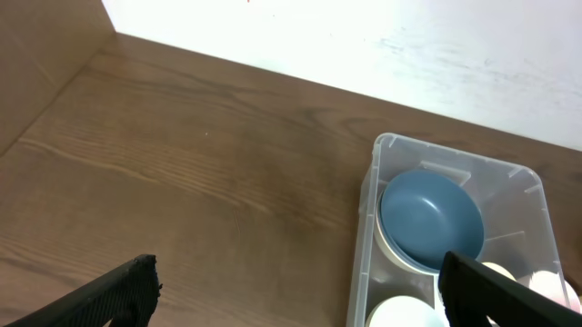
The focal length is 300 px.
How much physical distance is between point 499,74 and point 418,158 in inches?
10.51

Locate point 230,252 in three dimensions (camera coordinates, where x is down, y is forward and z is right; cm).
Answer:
(14.9, 49.8, -10.5)

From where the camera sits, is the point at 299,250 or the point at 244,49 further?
the point at 244,49

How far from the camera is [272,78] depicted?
71.1 cm

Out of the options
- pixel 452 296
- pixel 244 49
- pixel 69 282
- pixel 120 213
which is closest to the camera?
pixel 452 296

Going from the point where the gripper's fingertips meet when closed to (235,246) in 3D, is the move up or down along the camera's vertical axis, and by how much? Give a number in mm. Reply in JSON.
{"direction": "down", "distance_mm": 107}

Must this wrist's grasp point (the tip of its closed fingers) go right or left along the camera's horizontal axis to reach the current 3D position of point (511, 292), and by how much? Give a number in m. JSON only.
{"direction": "right", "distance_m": 0.049}

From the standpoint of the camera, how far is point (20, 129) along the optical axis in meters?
0.561

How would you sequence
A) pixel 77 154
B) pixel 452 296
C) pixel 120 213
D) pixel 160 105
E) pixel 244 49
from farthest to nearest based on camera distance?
pixel 244 49, pixel 160 105, pixel 77 154, pixel 120 213, pixel 452 296

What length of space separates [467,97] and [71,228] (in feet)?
2.666

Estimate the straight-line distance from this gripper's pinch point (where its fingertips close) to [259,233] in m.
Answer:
0.436

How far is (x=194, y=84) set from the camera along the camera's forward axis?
676 millimetres

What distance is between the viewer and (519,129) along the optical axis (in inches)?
26.96

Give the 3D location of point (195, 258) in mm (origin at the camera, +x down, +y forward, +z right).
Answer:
(156, 485, -161)

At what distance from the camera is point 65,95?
2.037 ft

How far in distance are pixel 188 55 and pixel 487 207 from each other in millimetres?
729

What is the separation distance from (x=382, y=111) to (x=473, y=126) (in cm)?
22.3

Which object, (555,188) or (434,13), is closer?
(434,13)

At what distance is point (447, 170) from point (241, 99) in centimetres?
44.6

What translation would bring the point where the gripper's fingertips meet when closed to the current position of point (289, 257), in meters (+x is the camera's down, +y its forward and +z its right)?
(0.126, 0.409, -0.004)

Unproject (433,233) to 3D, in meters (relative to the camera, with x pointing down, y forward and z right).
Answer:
(0.122, 0.512, 0.245)

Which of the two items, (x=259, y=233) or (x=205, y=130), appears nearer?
(x=259, y=233)

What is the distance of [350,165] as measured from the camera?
612 mm

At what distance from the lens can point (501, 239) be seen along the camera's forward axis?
0.505 metres

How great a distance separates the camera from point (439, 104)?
2.231 ft

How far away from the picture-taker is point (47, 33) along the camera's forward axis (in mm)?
561

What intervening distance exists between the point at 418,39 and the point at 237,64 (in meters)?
0.409
